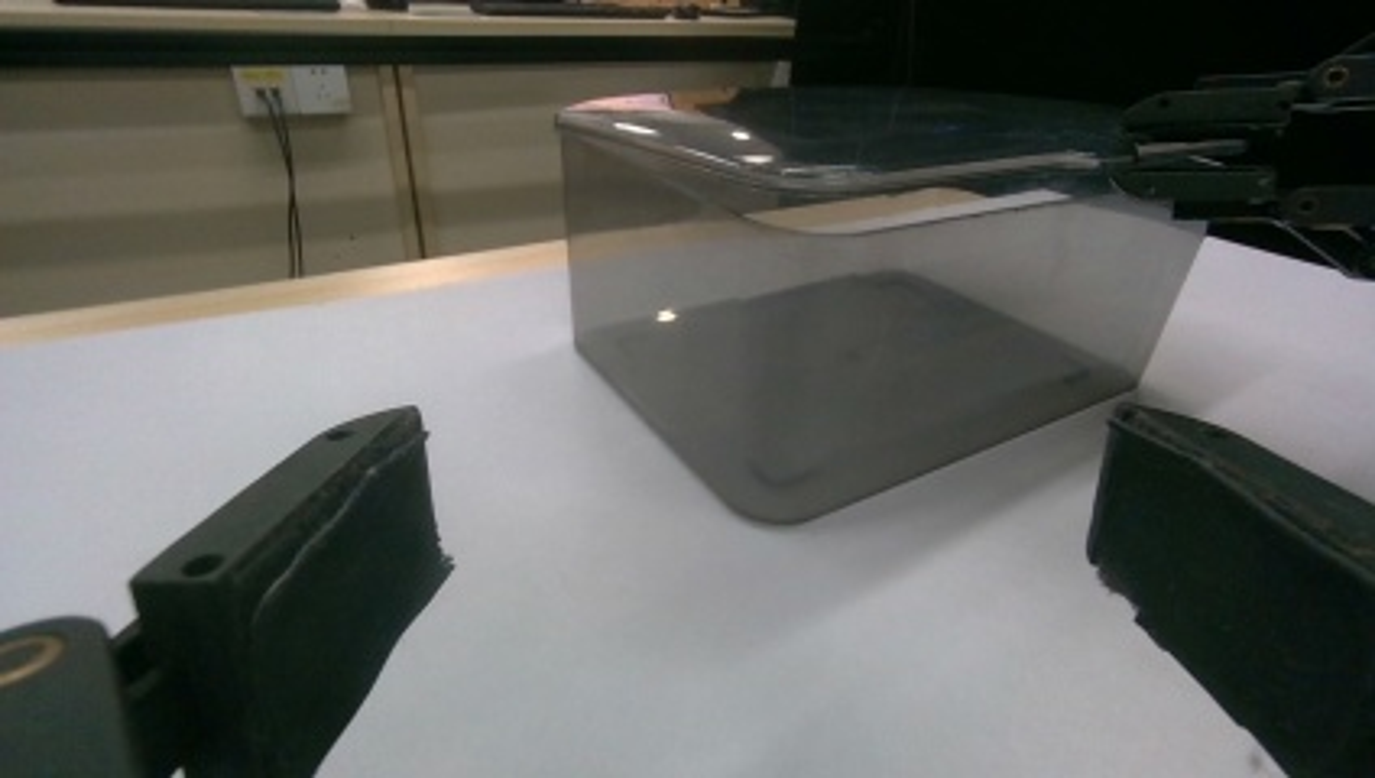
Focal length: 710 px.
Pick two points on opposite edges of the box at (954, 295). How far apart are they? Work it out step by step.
True size ≈ 25.1 cm
Edges: (575, 315), (1181, 284)
Apparent size = sqrt((1181 - 575)^2 + (315 - 284)^2) = 607 px
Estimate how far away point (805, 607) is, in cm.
19.9
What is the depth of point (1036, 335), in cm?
24.9
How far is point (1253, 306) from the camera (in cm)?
41.4
